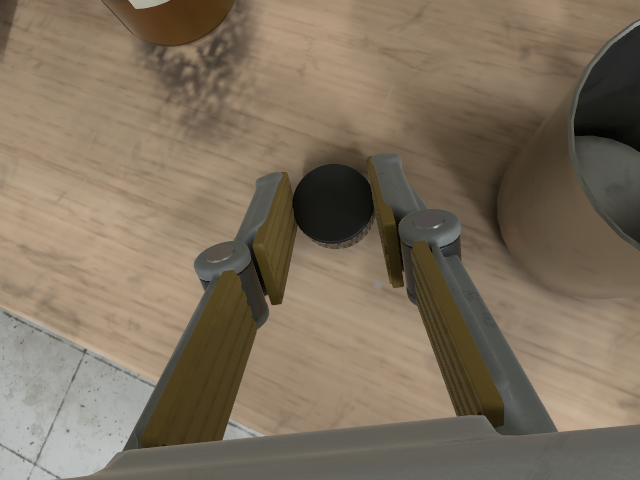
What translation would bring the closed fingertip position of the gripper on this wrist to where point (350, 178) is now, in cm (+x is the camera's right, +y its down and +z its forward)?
(0.8, -1.3, 0.9)

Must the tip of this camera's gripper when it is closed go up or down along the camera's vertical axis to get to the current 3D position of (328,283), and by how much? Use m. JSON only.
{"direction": "down", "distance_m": 0.032}

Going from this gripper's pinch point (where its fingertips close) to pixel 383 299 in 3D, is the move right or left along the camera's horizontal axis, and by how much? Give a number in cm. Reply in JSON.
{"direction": "right", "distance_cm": 2.4}

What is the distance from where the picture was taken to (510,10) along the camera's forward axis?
8.48 inches

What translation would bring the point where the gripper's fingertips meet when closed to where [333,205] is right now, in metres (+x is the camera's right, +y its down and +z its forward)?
(0.001, -0.002, 0.009)

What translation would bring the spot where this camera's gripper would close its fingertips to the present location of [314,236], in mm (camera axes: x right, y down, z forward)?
(-7, 10, 8)

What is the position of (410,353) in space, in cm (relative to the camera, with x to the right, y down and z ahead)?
(4.0, 5.0, 19.6)

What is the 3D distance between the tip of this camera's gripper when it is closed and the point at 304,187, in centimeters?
1.9

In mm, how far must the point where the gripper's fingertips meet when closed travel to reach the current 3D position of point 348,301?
52

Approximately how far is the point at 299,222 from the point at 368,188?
31mm

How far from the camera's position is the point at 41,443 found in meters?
1.139

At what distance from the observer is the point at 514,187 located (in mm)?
169

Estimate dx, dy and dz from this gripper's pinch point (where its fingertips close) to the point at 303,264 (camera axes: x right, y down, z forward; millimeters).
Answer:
(-12, 23, 38)

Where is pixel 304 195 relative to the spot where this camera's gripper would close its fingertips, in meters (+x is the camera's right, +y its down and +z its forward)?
(-0.011, -0.007, 0.011)

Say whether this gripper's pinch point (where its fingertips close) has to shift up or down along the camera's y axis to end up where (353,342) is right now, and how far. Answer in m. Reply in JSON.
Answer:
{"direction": "down", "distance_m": 0.058}

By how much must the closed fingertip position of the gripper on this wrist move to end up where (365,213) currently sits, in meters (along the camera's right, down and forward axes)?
(0.014, 0.001, 0.006)

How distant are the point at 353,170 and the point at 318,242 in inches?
1.30

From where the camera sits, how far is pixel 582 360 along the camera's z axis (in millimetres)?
185

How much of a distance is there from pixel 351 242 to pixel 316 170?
33 mm

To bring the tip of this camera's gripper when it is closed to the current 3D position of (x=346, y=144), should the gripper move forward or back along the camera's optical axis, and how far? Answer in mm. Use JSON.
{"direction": "forward", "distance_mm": 45}
